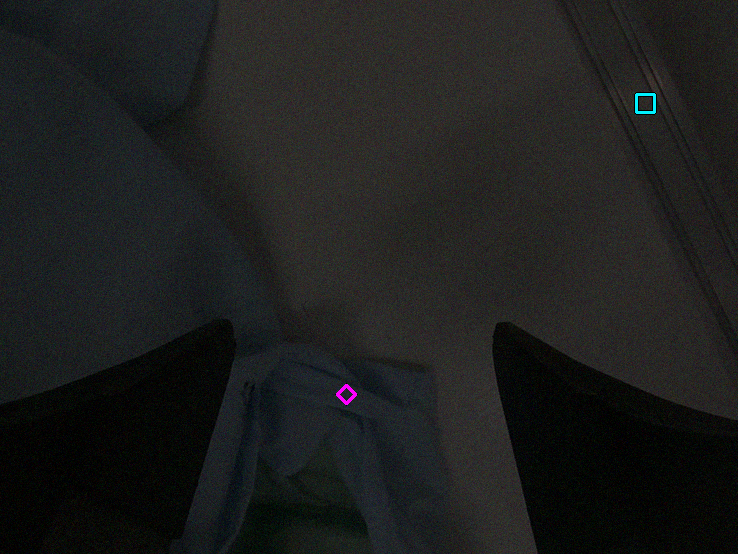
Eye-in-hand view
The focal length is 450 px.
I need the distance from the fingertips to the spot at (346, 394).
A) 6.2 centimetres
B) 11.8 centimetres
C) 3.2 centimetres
B) 11.8 centimetres

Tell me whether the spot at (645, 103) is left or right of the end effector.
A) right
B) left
A) right

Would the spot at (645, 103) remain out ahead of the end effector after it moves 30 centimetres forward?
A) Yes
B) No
B) No

